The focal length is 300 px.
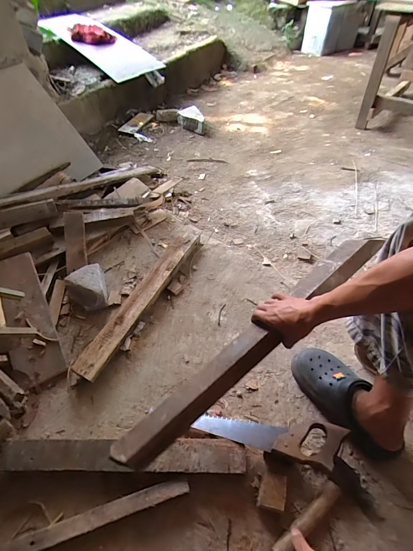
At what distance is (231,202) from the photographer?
1.306 metres

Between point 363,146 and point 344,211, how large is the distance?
28.43 inches

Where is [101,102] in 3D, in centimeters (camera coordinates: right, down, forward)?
(-54.7, -90.3, 158.0)

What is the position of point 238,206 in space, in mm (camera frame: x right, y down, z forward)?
(138, -295, 1290)

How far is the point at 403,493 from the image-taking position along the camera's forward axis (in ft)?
1.977

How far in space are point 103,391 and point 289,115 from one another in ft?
6.567

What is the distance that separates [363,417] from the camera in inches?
23.72

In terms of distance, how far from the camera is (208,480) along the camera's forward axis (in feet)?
2.028

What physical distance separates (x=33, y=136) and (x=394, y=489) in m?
1.656

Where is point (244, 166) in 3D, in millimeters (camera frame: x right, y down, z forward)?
(191, -549, 1521)

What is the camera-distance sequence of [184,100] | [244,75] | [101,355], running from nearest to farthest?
[101,355], [184,100], [244,75]

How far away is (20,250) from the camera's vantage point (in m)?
0.966

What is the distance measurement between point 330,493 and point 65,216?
103.8 centimetres

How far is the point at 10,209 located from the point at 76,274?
37.0cm

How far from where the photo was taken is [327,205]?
4.364 ft

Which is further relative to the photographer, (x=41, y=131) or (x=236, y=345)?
(x=41, y=131)

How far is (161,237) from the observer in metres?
1.112

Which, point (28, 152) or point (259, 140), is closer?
point (28, 152)

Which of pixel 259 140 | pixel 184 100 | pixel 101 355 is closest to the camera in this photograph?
pixel 101 355

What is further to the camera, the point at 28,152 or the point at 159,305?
the point at 28,152

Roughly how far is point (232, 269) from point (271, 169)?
0.786 meters

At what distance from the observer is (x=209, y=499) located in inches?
23.74

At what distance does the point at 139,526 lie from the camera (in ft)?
1.903
